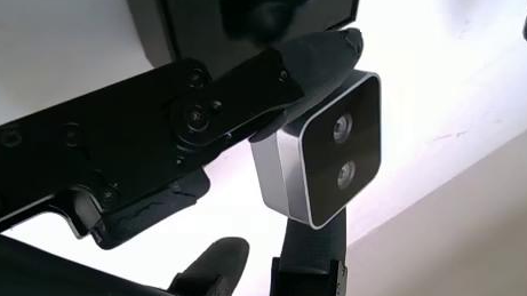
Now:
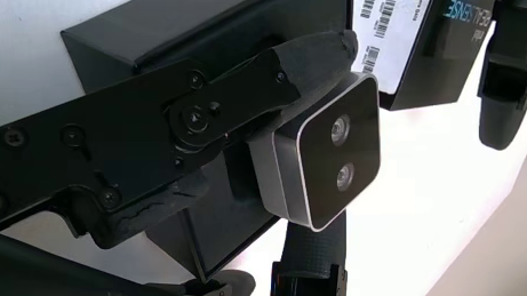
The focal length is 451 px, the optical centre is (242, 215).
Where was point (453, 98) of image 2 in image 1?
out of view
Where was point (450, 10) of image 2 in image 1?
out of view
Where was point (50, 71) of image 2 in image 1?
out of view
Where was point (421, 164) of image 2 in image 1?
[463, 47]
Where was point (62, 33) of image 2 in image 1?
out of view
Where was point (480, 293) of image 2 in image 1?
[496, 199]
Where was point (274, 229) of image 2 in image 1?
hidden
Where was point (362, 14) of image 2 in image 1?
out of view
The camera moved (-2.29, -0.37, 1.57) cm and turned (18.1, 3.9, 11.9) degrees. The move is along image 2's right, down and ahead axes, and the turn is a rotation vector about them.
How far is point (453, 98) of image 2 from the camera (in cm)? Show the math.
Same point in image 1: out of view, so can't triangulate
Depth by eye: about 26.8 cm
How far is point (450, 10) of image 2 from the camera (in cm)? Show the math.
Same point in image 1: out of view, so can't triangulate
Depth by eye: about 20.8 cm
